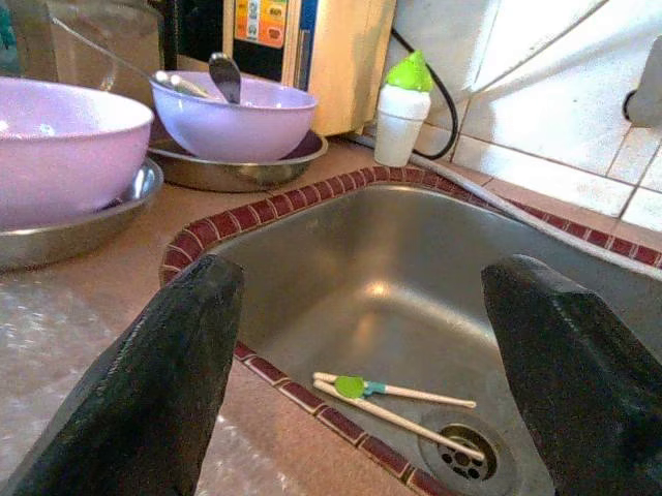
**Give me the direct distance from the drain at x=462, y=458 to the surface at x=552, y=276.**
12.2 inches.

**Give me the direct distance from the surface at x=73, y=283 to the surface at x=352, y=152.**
13.2 inches.

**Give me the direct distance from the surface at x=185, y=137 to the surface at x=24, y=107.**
4.0 inches.

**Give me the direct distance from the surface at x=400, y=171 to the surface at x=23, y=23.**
15.5 inches.

